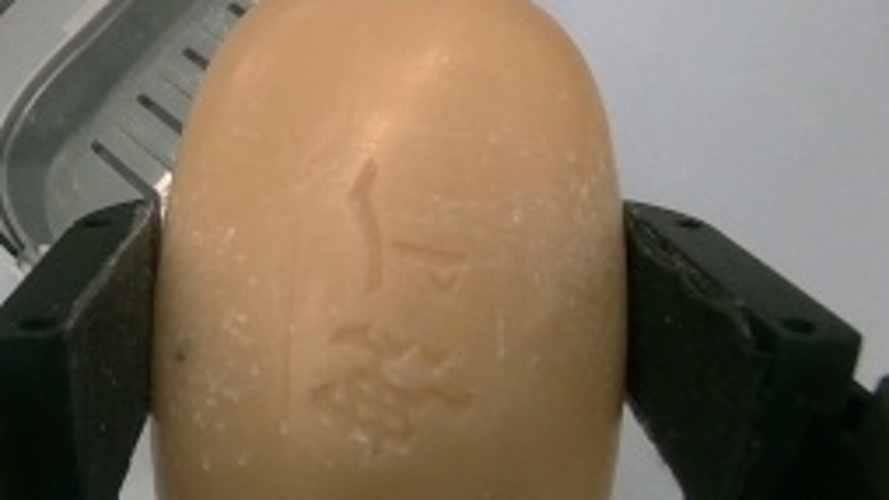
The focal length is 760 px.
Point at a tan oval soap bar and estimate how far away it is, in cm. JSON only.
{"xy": [390, 288], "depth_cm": 8.2}
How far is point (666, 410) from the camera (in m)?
0.089
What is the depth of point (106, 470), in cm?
8.2
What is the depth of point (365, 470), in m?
0.080
